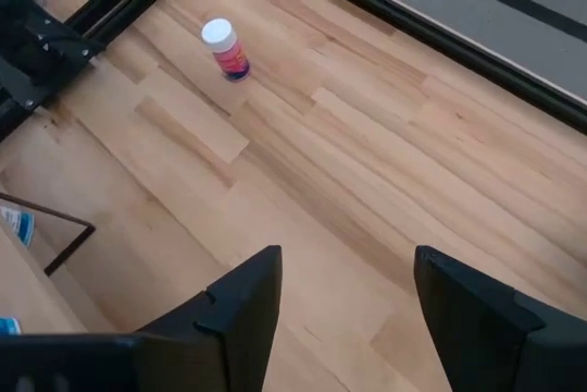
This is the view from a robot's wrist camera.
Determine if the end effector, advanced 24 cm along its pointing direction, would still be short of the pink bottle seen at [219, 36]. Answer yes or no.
yes
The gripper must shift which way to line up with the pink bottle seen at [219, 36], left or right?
left
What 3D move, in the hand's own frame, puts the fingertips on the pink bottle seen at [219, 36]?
left 13.3 cm, up 8.9 cm and forward 37.3 cm
